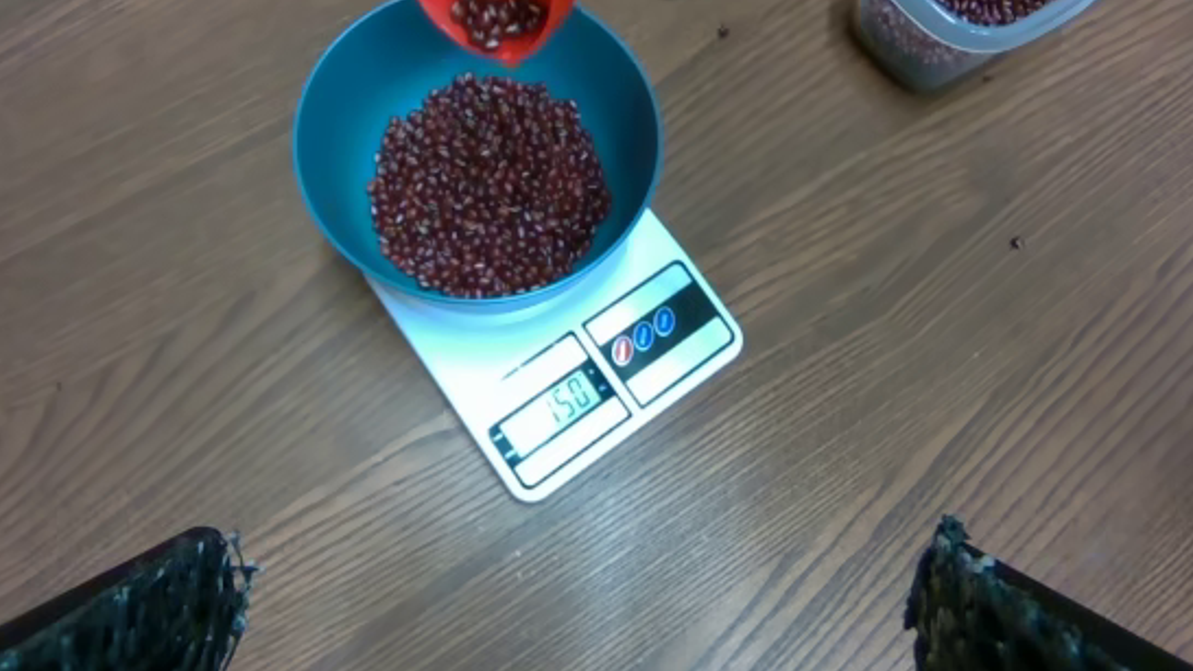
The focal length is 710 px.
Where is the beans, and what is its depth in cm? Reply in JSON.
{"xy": [488, 184], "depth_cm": 36.7}
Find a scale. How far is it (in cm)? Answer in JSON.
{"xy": [455, 370], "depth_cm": 37.1}
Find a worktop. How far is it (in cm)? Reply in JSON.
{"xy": [101, 361], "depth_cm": 38.1}
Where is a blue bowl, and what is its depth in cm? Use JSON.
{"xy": [331, 165], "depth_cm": 34.2}
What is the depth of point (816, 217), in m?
0.436
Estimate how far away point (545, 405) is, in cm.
37.1
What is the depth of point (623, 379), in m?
0.379
